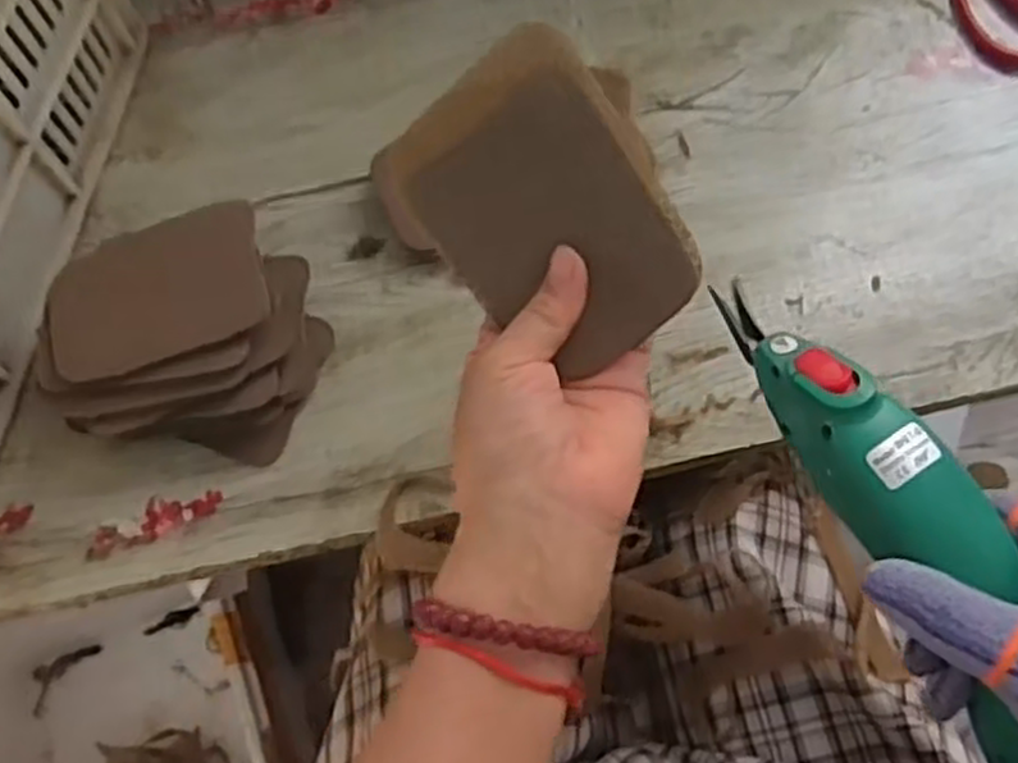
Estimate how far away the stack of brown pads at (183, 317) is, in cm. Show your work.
Endpoints: (40, 336), (334, 336)
Real size ≈ 15.2 cm
Apparent size = 334 - 40 = 294 px
Focal length ≈ 950 px
Depth = focal length × real size / apparent size = 950 × 15.2 / 294 = 49.1 cm
